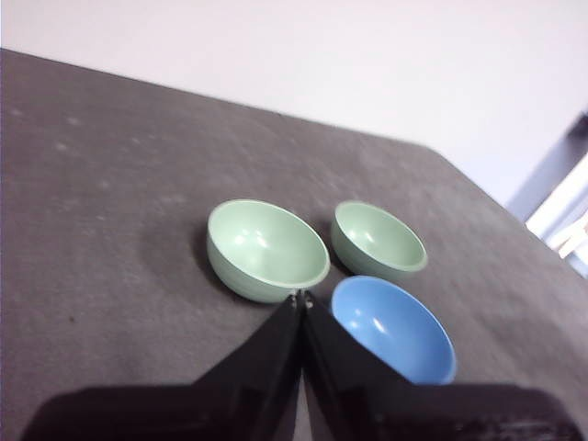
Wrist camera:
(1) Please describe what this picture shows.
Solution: The picture shows pale green and blue bowls resting on a dark brown surface, with a blurred dark gripper in the foreground and a pale background beyond.
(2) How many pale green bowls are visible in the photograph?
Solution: Two pale green bowls are visible.
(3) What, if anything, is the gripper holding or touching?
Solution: The gripper does not appear to be holding anything.
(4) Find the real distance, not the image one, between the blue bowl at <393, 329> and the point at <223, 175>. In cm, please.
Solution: 32.7
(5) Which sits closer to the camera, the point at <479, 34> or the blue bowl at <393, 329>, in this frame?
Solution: blue bowl at <393, 329>
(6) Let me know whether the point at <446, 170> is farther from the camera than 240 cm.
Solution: No.
